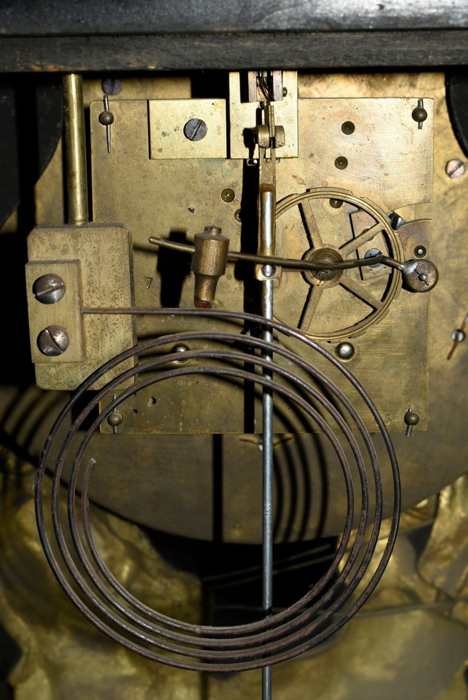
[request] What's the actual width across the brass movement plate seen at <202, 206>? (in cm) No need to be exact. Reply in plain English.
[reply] I'd put it at 11cm.
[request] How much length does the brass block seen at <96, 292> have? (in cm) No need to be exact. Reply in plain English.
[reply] I'd put the brass block seen at <96, 292> at 5cm.
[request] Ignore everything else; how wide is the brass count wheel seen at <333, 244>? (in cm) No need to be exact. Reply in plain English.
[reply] Probably around 5cm.
